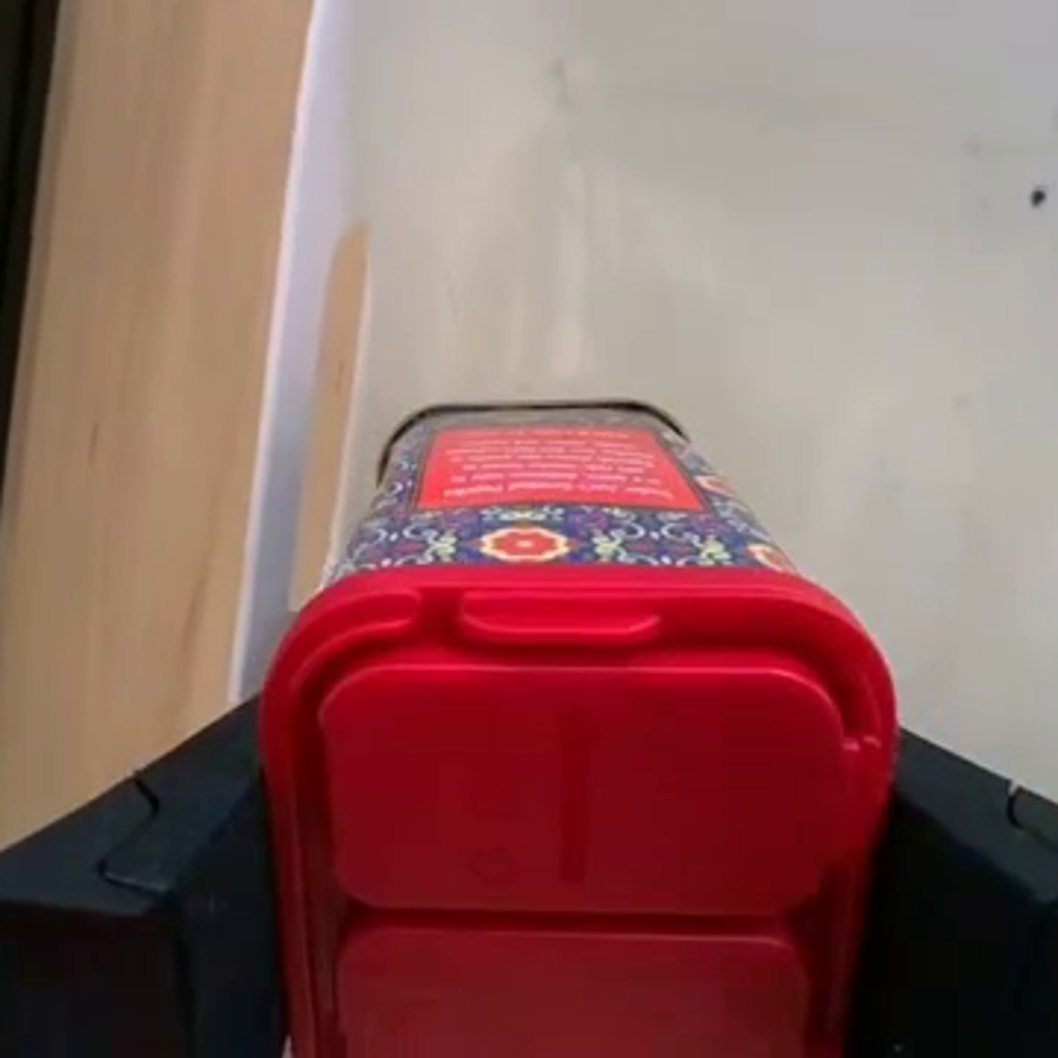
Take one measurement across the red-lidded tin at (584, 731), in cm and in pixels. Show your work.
Physical span ~ 4.7 cm
Opposite edges: (263, 731), (894, 731)
Span in pixels = 894 - 263 = 631 px
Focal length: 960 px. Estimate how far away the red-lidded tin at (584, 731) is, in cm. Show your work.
Depth = focal length * physical span / span in pixels = 960 * 4.7 / 631 = 7.2 cm
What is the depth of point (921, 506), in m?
0.181
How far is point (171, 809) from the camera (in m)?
0.069
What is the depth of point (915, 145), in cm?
17.0
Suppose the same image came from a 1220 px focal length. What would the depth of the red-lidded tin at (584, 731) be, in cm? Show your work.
Depth = focal length * physical span / span in pixels = 1220 * 4.7 / 631 = 9.1 cm
